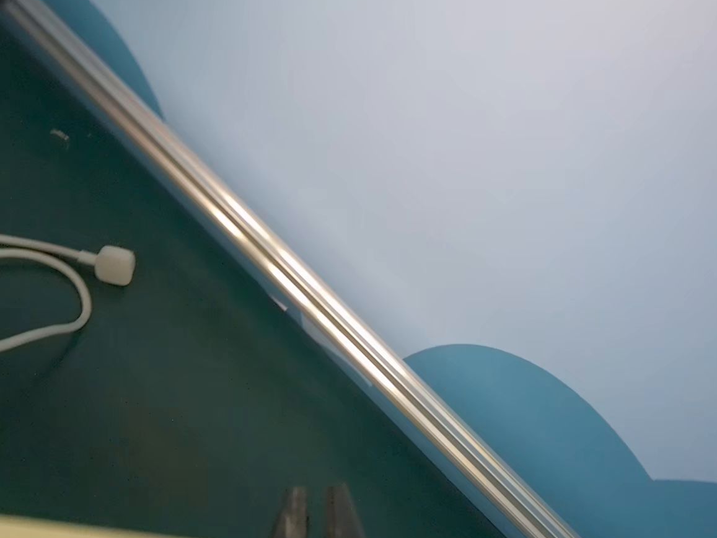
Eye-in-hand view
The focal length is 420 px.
The range from the camera to the surface at (452, 169) is 0.415 m.
The range from the camera to the surface at (306, 441) is 0.450 m.
The range from the camera to the surface at (549, 213) is 0.396 m.
The range from the camera to the surface at (360, 313) is 0.515 m.
The range from the camera to the surface at (657, 14) is 0.322 m.
The range from the camera to the surface at (75, 442) is 0.310 m.
